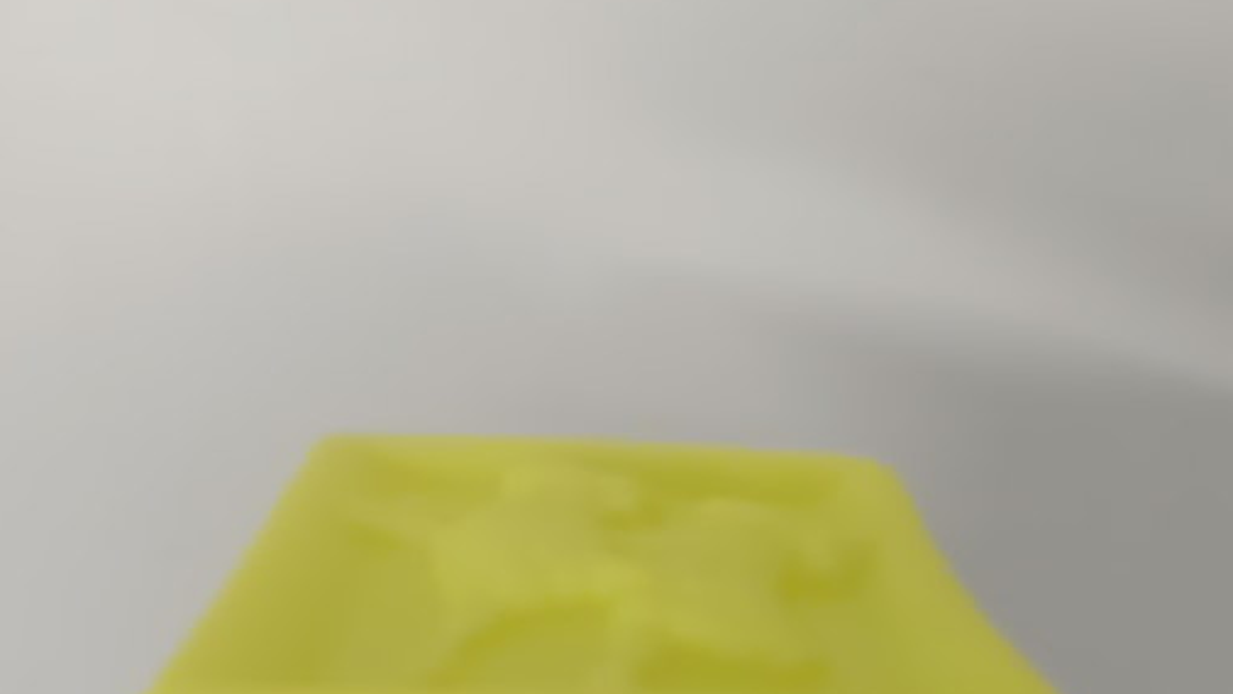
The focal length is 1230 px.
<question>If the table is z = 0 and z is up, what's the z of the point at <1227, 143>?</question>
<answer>Approx. 0.0 cm</answer>
